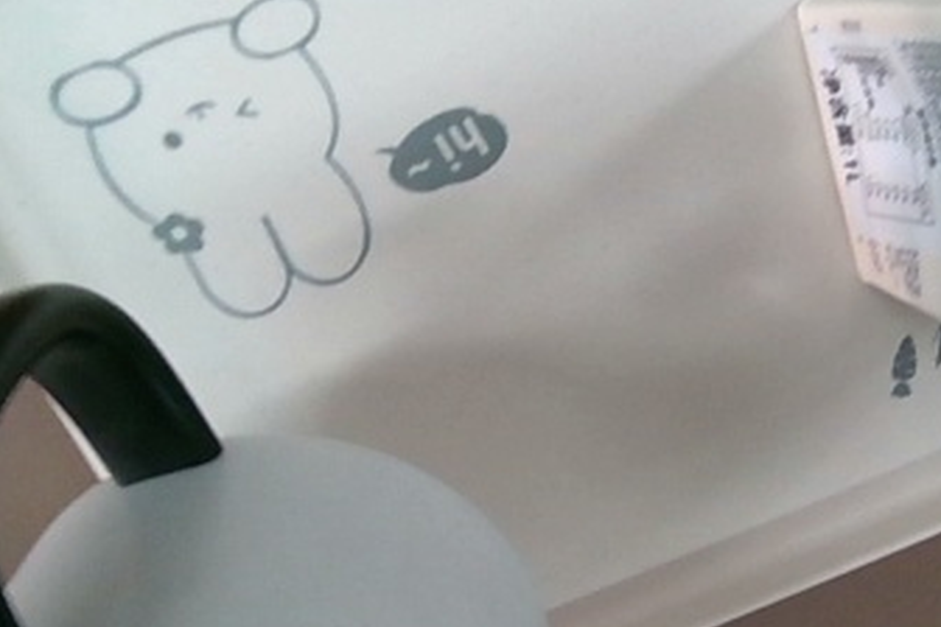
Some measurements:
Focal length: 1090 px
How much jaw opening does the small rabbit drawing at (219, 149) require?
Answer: 0.05 meters
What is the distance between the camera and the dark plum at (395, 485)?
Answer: no dark plum visible
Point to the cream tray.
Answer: (567, 180)
